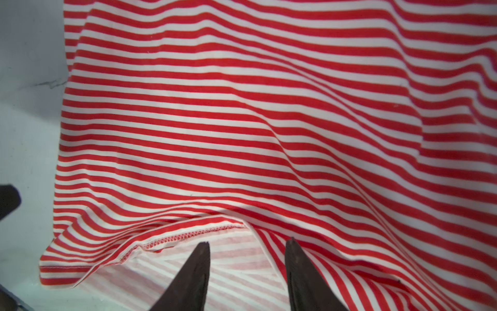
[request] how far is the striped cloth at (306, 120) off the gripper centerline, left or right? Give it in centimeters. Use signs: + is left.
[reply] -4
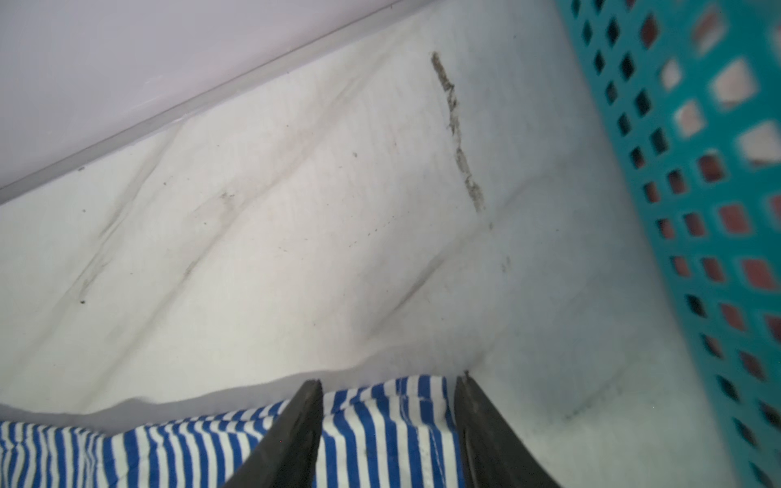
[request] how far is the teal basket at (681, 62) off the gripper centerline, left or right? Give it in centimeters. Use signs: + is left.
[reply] -7
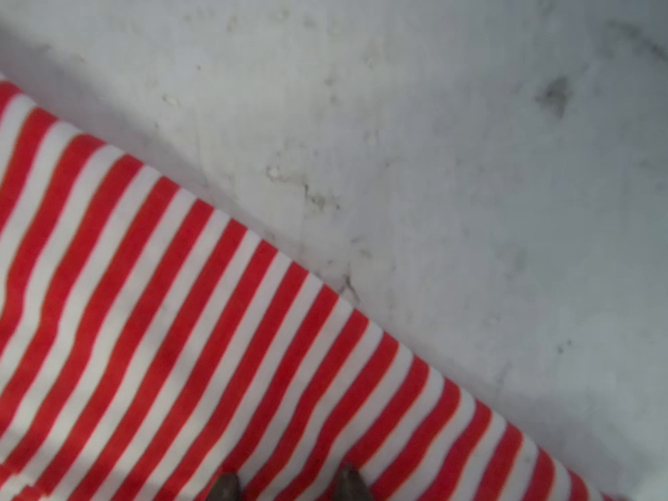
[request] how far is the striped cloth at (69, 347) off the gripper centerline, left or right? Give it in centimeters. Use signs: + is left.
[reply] +5
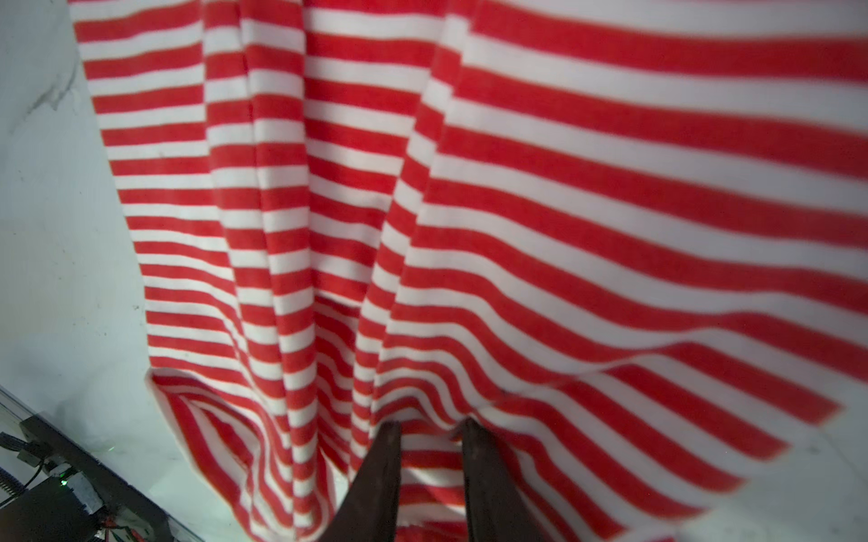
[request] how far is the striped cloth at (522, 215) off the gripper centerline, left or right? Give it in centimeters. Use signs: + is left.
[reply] -2
